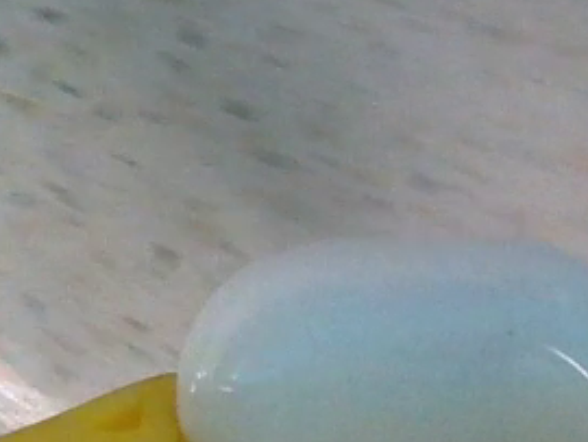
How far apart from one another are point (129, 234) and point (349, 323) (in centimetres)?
7.4

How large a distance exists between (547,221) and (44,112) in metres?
0.087

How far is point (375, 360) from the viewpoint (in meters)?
0.069

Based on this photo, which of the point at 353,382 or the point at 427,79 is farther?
the point at 427,79

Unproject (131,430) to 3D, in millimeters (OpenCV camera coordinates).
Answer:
(-14, 18, 79)

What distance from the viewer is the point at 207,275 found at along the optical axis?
0.468ft

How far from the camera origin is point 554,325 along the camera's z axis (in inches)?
2.78

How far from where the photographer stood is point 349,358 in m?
0.070

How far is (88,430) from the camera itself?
0.078 meters

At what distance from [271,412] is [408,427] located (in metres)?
0.011

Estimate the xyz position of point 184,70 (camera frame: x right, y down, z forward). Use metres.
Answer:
(-0.016, -0.023, 0.129)

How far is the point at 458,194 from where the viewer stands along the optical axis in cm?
14.6

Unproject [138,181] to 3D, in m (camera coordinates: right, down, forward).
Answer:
(-0.024, -0.006, 0.135)

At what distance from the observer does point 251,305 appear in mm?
74

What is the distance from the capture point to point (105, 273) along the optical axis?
139mm

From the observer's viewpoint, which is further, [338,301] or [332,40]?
[332,40]

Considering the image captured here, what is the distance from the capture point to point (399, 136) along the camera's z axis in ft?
0.458

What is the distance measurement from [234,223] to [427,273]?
0.069 m

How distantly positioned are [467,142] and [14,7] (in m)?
0.074

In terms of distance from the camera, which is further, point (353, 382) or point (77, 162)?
point (77, 162)
